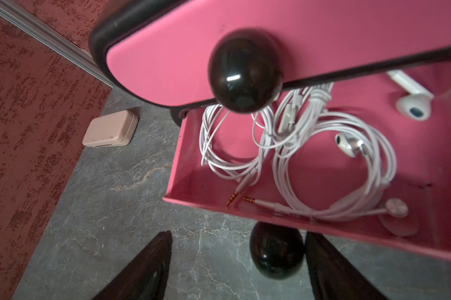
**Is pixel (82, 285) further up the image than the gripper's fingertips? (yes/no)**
No.

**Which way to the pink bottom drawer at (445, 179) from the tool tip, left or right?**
Right.

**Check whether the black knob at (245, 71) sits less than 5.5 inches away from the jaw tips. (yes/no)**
yes

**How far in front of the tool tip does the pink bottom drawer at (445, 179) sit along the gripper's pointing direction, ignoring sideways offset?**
1.7 centimeters ahead.

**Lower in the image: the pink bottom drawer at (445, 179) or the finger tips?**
In the image, the finger tips appear lower than the pink bottom drawer at (445, 179).

